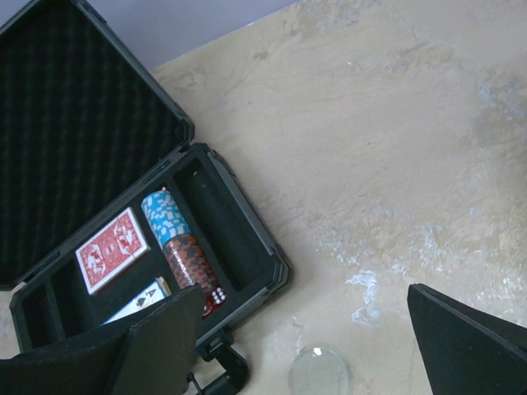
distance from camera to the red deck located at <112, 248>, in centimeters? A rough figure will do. 42
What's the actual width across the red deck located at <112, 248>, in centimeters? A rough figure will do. 9
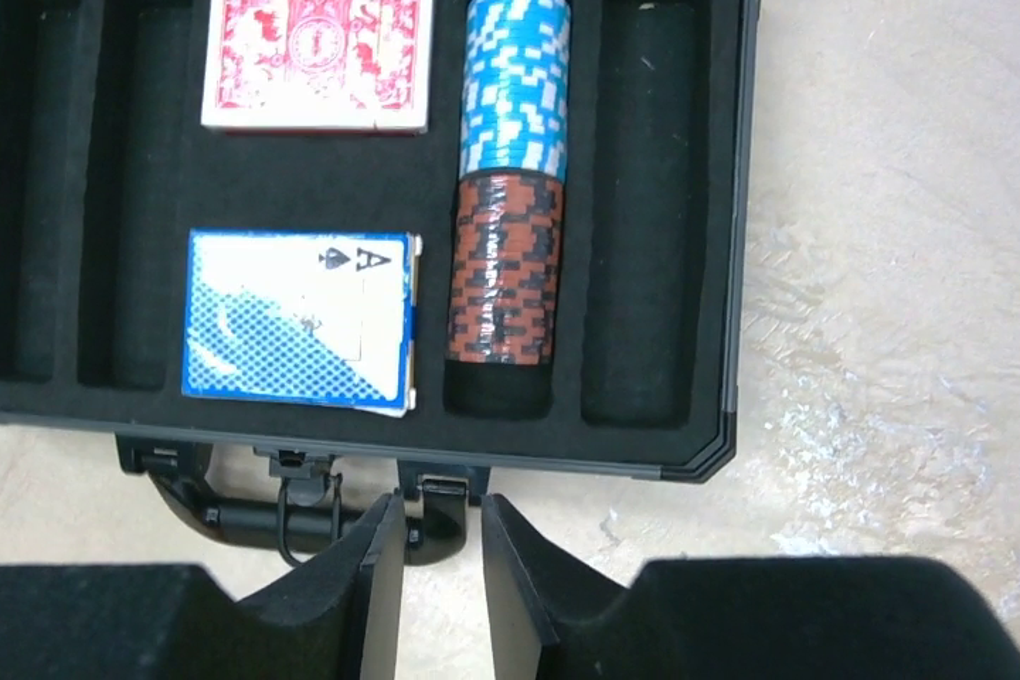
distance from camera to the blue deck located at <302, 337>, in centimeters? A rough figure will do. 23
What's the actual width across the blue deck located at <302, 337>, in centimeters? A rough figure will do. 9
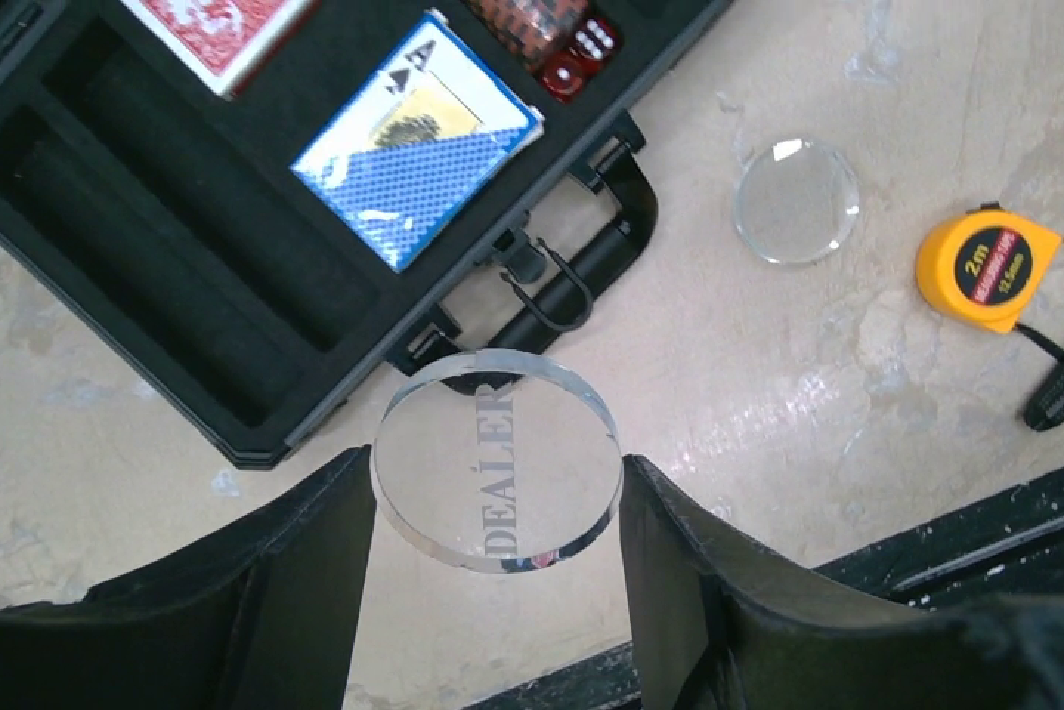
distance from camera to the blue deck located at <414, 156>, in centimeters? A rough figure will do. 27
